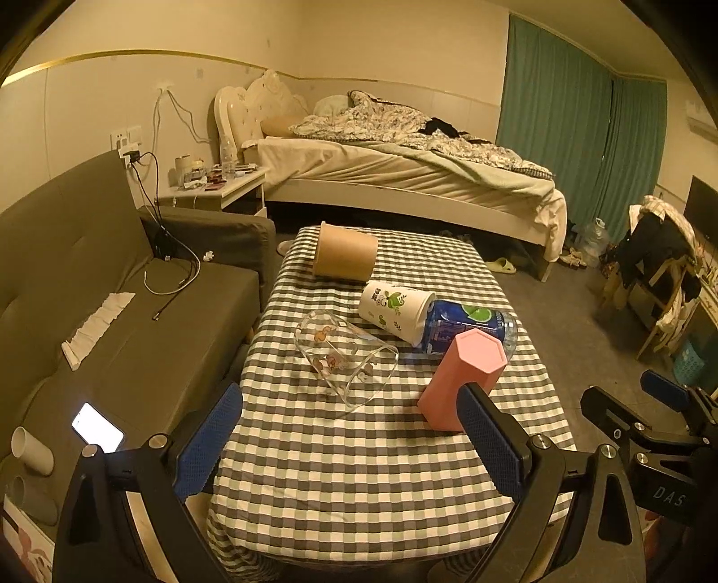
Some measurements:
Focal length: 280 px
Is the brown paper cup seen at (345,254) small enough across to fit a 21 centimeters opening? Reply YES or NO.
YES
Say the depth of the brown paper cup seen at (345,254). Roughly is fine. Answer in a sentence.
The distance from the camera to the brown paper cup seen at (345,254) comes out to 39 centimeters.
